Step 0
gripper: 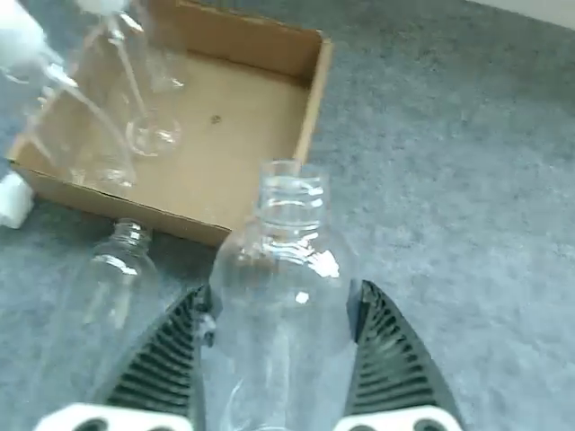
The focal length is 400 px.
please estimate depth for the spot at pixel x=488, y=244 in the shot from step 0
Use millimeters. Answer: 265
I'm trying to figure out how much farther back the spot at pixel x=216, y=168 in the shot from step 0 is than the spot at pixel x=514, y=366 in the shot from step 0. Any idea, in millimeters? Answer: 41
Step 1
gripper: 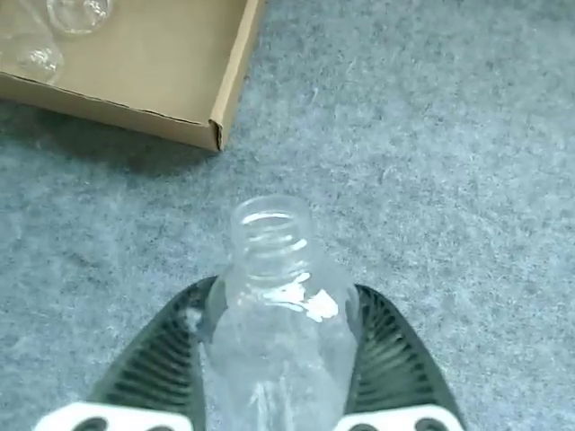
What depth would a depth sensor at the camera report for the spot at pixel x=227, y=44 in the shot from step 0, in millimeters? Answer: 302
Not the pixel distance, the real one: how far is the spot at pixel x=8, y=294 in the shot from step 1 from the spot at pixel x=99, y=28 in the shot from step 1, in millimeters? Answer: 157
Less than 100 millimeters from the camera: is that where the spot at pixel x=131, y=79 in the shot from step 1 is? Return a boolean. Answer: False
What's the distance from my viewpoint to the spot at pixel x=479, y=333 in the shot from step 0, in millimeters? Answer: 238
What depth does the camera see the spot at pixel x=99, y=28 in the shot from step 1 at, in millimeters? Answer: 238
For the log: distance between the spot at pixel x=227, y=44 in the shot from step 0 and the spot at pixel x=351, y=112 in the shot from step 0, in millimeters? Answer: 105
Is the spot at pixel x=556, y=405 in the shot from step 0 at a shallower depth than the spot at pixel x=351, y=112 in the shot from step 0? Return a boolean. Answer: True
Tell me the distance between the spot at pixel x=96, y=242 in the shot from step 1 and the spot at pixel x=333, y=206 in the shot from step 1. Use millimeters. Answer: 129
